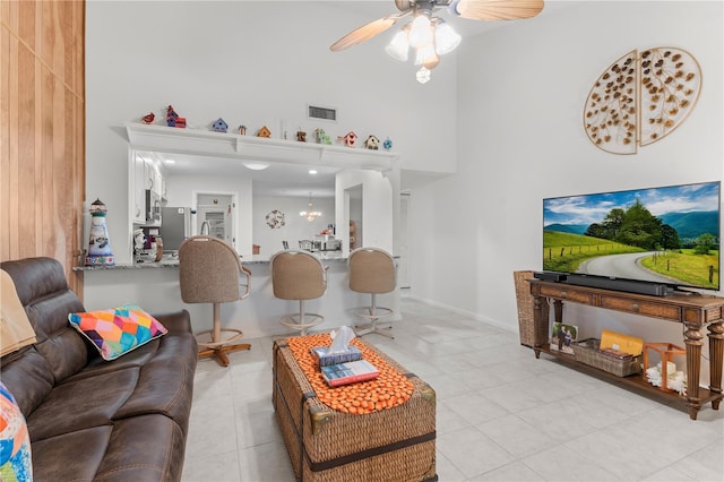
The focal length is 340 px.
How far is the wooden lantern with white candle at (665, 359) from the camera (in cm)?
229.9
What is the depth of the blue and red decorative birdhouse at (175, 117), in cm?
336.3
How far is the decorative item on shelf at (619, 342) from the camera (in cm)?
260.7
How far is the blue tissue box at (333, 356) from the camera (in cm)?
173.1
